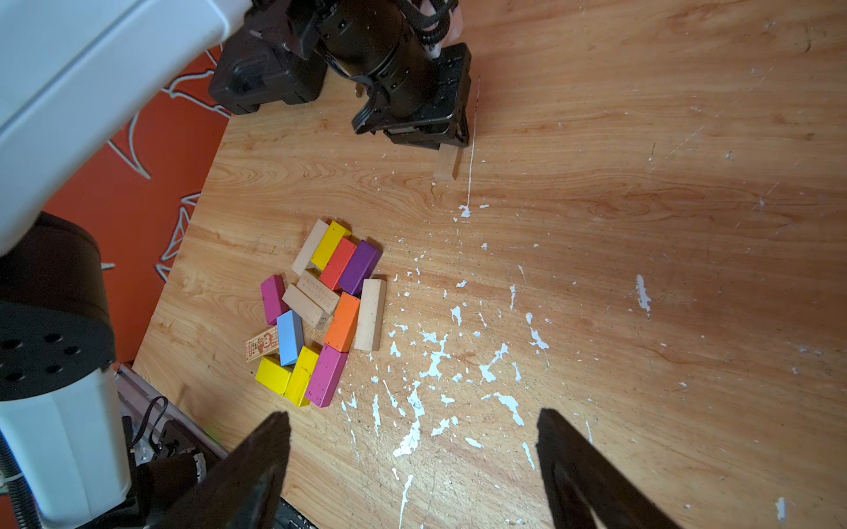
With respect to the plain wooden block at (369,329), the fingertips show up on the right side of the frame.
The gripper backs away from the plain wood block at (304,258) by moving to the right.
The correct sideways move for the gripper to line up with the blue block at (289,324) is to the left.
